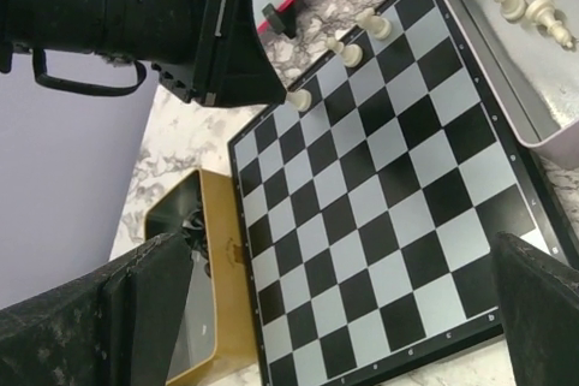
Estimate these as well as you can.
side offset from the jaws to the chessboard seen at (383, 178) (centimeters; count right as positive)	2.6
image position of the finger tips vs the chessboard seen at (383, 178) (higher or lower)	lower
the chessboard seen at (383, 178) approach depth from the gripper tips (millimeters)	171
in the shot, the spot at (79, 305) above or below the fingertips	below
